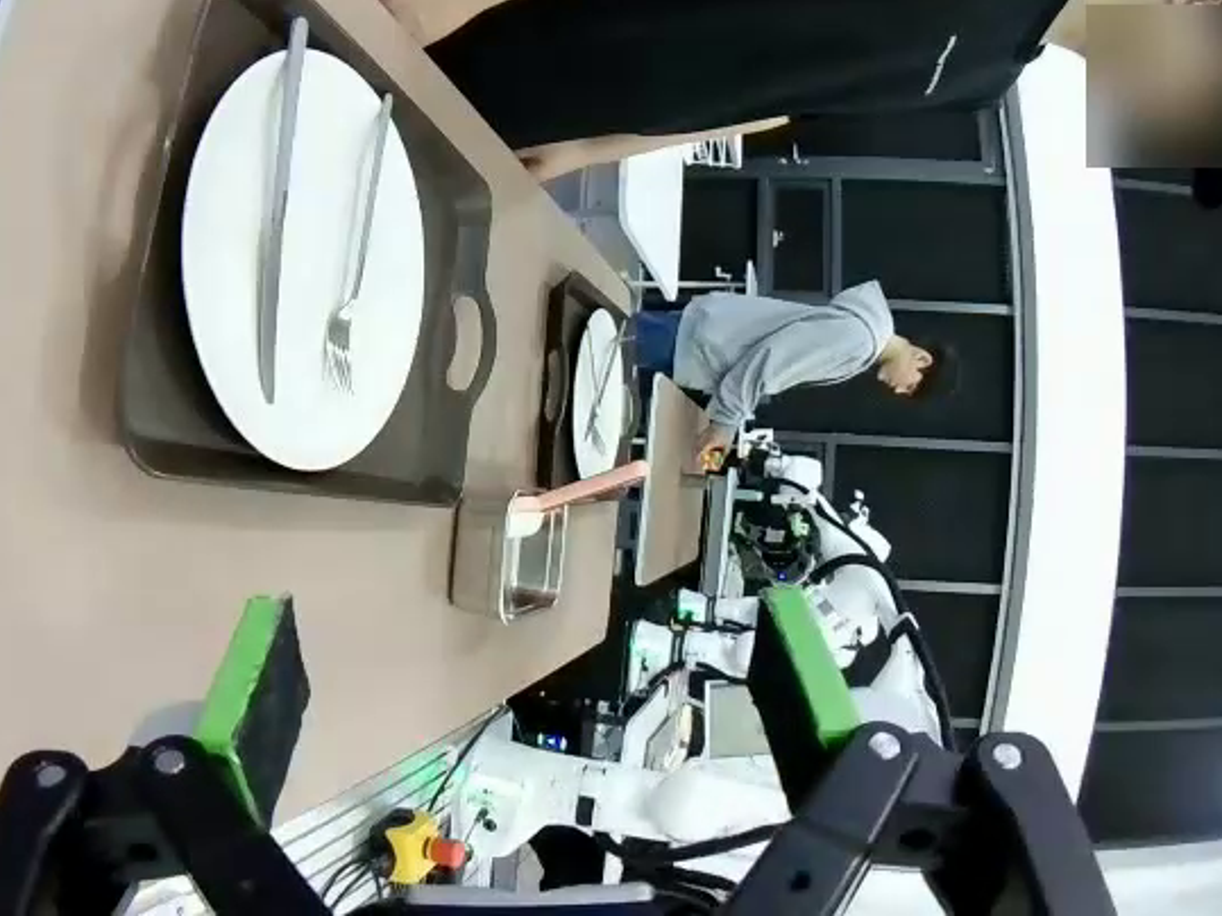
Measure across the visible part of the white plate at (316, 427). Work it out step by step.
Real span ~ 23.9 cm
Edges: (302, 71), (302, 468)
Apparent span = 468 - 71 = 397 px
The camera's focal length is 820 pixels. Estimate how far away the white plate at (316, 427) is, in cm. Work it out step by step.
Distance = focal length * real span / apparent span = 820 * 23.9 / 397 = 49.4 cm
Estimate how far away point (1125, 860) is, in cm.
293.8
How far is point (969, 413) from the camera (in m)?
3.915
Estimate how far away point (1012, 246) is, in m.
3.872
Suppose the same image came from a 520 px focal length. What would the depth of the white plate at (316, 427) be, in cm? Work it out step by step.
Distance = focal length * real span / apparent span = 520 * 23.9 / 397 = 31.3 cm
